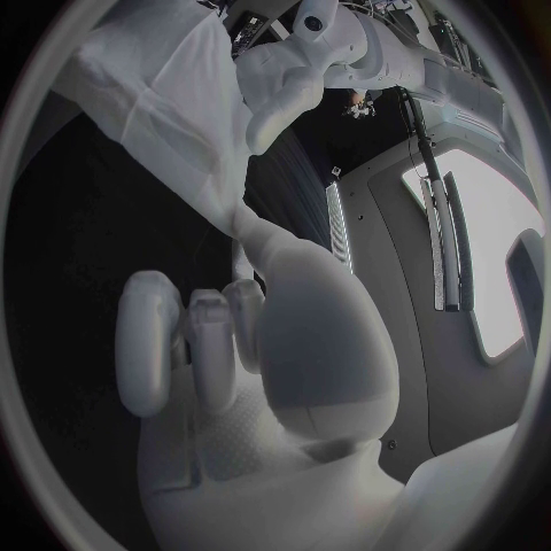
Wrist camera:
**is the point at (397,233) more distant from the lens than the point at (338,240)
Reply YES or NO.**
NO.

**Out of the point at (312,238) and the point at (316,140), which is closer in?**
I'd say the point at (312,238).

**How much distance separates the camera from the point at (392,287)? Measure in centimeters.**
Estimated at 109 cm.

